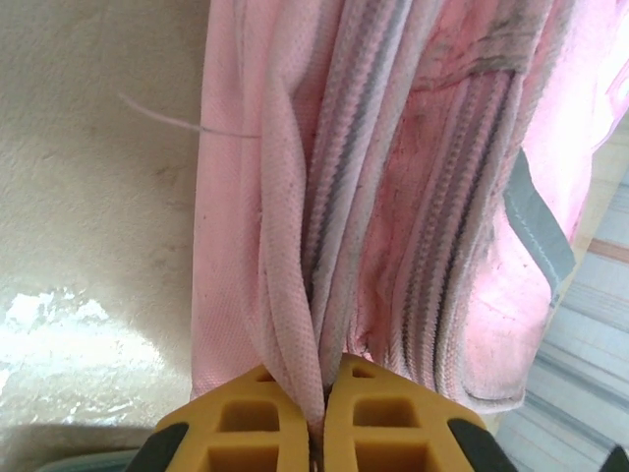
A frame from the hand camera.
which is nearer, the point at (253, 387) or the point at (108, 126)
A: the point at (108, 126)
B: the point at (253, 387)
B
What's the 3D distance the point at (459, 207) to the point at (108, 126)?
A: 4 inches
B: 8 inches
A
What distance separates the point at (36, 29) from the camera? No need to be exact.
4 inches
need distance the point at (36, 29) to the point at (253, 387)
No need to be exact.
4 inches
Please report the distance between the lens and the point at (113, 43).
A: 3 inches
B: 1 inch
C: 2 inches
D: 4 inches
D
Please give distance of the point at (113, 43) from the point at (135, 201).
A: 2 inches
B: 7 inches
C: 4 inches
A
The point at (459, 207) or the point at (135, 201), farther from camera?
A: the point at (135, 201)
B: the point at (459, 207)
A
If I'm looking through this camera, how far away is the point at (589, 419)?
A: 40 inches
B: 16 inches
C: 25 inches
C
